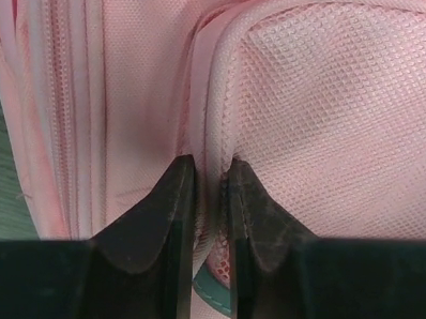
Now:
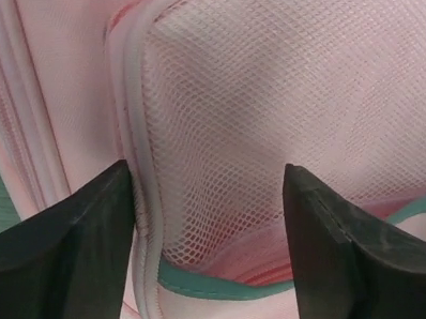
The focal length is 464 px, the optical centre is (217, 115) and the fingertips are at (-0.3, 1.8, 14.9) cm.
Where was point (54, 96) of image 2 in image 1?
[117, 92]
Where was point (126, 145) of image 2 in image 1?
[195, 145]
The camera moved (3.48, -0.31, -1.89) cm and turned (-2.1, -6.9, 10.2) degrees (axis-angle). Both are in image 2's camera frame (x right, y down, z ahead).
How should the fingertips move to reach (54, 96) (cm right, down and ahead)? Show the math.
Match in image 1: (117, 92)
Lens distortion: small
Without the rotation = (117, 92) rotated by (2.1, 6.9, -10.2) degrees = (170, 88)
Shift in x = 170 - 54 = 116 px
Pixels from centre = 170 - 217 = -47 px
Depth = (focal length * move right - pixels from centre * move ahead) / shift = (464 * 3.48 - (-47) * (-1.89)) / 116 = (1614.72 - 88.83) / 116 = 1525.89 / 116 = 13.2 cm
Right of the camera = (x - centre x) * depth / focal length = (54 - 217) * 13.2 / 464 = -4.6 cm
Down from the camera = (y - centre y) * depth / focal length = (96 - 115) * 13.2 / 464 = -0.5 cm
From the fingertips = (right, down, depth) - fingertips = (-4.6, -0.5, 13.2) - (-0.3, 1.8, 14.9) = (-4.3, -2.3, -1.7) cm
Would closing now pinch that exact spot? no
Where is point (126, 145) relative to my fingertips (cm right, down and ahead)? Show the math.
Match in image 1: (195, 145)
Lens distortion: small
Without the rotation = (195, 145) rotated by (2.1, 6.9, -10.2) degrees = (255, 127)
Shift in x = 255 - 126 = 129 px
Pixels from centre = 255 - 217 = 38 px
Depth = (focal length * move right - pixels from centre * move ahead) / shift = (464 * 3.48 - 38 * (-1.89)) / 129 = (1614.72 - (-71.82)) / 129 = 1686.54 / 129 = 13.1 cm
Right of the camera = (x - centre x) * depth / focal length = (126 - 217) * 13.1 / 464 = -2.6 cm
Down from the camera = (y - centre y) * depth / focal length = (145 - 115) * 13.1 / 464 = 0.8 cm
From the fingertips = (right, down, depth) - fingertips = (-2.6, 0.8, 13.1) - (-0.3, 1.8, 14.9) = (-2.3, -1.0, -1.8) cm
Would closing now pinch that exact spot? no
